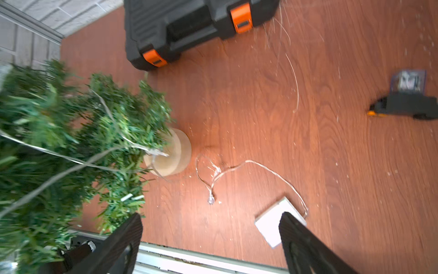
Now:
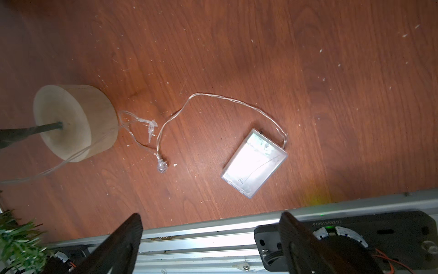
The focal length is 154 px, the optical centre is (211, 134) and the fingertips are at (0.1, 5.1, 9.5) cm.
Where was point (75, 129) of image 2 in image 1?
[170, 156]
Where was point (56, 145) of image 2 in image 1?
[151, 161]
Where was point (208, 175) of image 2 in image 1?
[242, 219]
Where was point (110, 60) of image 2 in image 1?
[201, 122]
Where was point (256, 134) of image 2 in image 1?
[286, 201]
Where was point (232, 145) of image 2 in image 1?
[266, 202]
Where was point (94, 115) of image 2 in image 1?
[183, 151]
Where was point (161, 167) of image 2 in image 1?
[210, 200]
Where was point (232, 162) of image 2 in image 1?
[264, 215]
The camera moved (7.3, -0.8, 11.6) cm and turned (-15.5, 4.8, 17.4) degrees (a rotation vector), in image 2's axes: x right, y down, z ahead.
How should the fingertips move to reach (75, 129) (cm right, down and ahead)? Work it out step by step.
In image 1: (170, 156)
Lens distortion: small
With the camera's turn undone = (170, 156) rotated by (15.5, -4.8, -17.4) degrees = (159, 128)
Shift in x = 159 − 75 = 84 px
Pixels from centre = 159 − 211 = -52 px
Depth = (focal length × move right − pixels from centre × move ahead) / shift = (154 × 7.3 − (-52) × 11.6) / 84 = (1124.2 − (-603.2)) / 84 = 1727.4 / 84 = 20.6 cm
Right of the camera = (x − centre x) × depth / focal length = (75 − 211) × 20.6 / 154 = -18.2 cm
Down from the camera = (y − centre y) × depth / focal length = (129 − 134) × 20.6 / 154 = -0.7 cm
Offset = (right, down, depth) − fingertips = (-18.2, -0.7, 20.6) − (0.1, 5.1, 9.5) = (-18.3, -5.8, 11.1) cm
If I closed now, would that point be between the fingertips? no
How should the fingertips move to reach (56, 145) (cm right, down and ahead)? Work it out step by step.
In image 1: (151, 161)
Lens distortion: small
With the camera's turn undone = (151, 161) rotated by (15.5, -4.8, -17.4) degrees = (142, 139)
Shift in x = 142 − 56 = 86 px
Pixels from centre = 142 − 211 = -69 px
Depth = (focal length × move right − pixels from centre × move ahead) / shift = (154 × 7.3 − (-69) × 11.6) / 86 = (1124.2 − (-800.4)) / 86 = 1924.6 / 86 = 22.4 cm
Right of the camera = (x − centre x) × depth / focal length = (56 − 211) × 22.4 / 154 = -22.5 cm
Down from the camera = (y − centre y) × depth / focal length = (145 − 134) × 22.4 / 154 = 1.6 cm
Offset = (right, down, depth) − fingertips = (-22.5, 1.6, 22.4) − (0.1, 5.1, 9.5) = (-22.6, -3.5, 12.9) cm
If I closed now, would that point be between the fingertips? no
